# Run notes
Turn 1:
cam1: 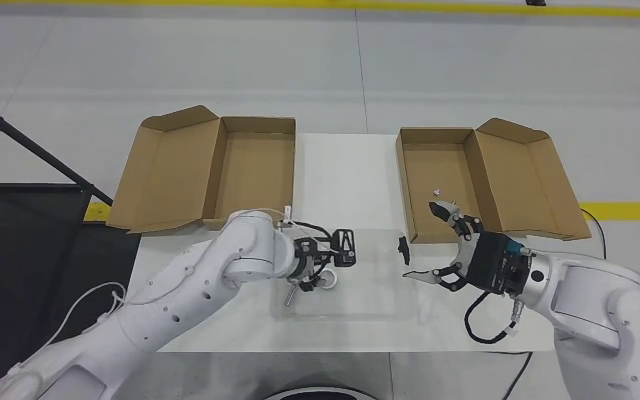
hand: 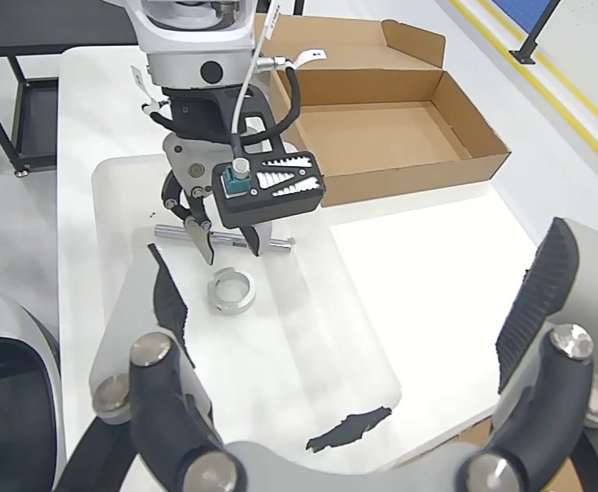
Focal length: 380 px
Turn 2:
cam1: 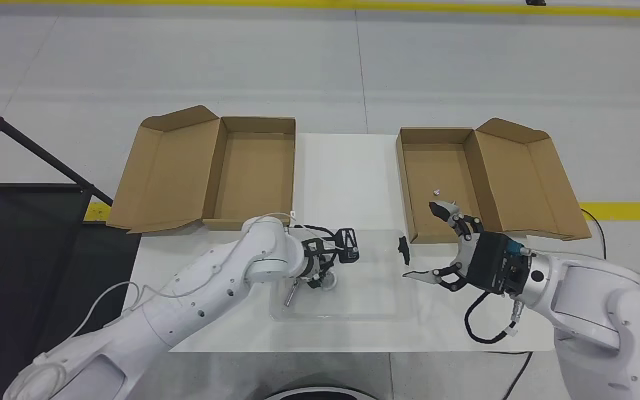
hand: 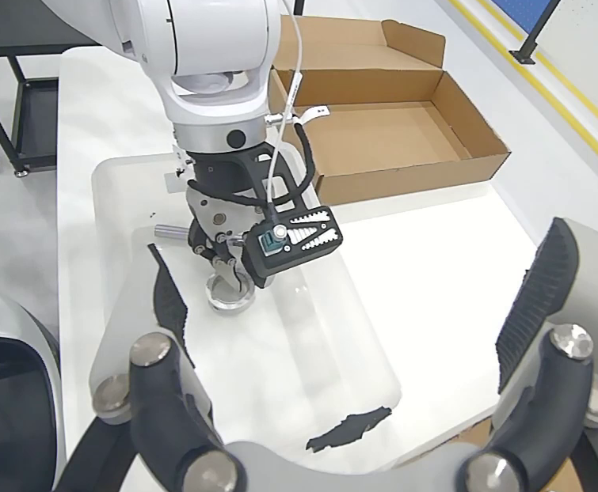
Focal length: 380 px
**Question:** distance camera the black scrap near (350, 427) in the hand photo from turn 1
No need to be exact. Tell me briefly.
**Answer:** 0.30 meters from the camera.

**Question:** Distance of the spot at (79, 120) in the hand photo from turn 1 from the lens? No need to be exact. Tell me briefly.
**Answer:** About 0.52 meters.

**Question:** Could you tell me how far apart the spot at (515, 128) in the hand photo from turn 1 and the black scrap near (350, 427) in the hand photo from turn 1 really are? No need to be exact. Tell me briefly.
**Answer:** About 1.91 meters apart.

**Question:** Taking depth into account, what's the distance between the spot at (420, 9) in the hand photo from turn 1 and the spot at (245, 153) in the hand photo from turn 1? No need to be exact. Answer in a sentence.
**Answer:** That's roughly 2.63 meters.

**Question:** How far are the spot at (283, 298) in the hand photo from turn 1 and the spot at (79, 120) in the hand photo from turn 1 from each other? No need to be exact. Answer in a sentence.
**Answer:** The distance is about 0.36 meters.

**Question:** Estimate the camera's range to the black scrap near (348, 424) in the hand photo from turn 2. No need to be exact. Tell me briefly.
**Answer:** Looks like 0.30 meters.

